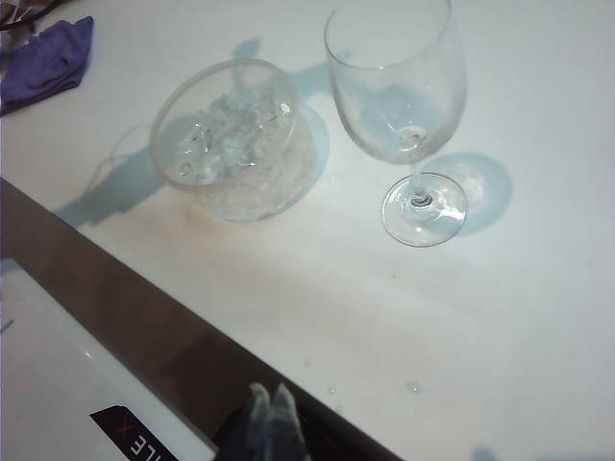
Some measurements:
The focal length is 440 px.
### Left or right: where is the tub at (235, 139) relative to the jaws? Answer in a sentence.
With the gripper as reference, the tub sits to the left.

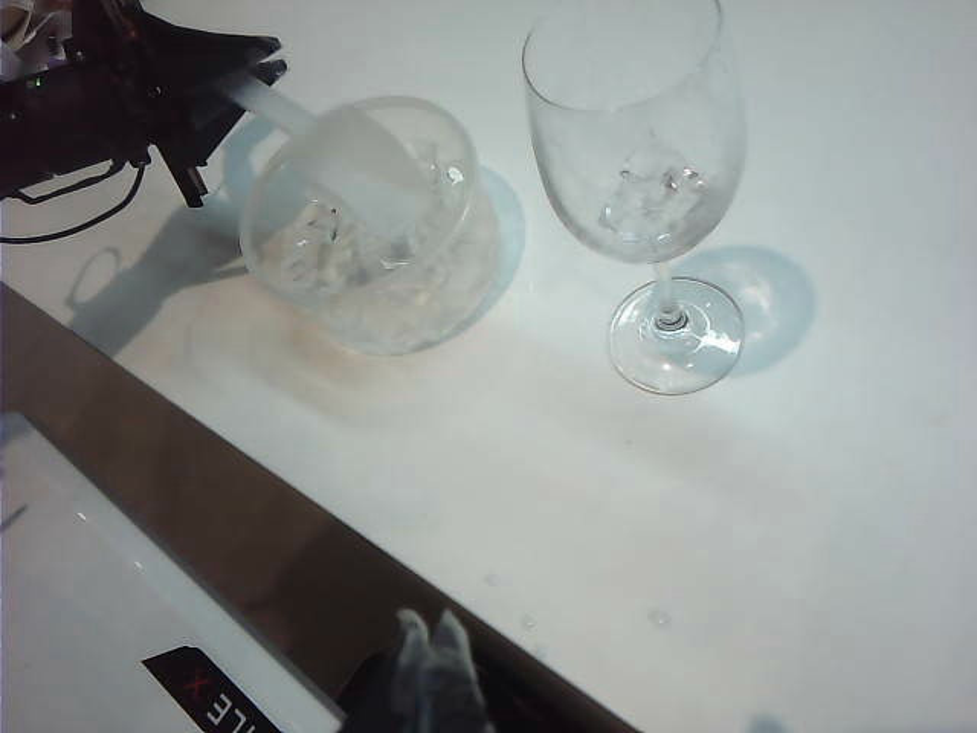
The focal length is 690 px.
### Left or right: where is the tub at (368, 229) relative to the jaws? Answer in a sentence.
With the gripper as reference, the tub at (368, 229) sits to the left.

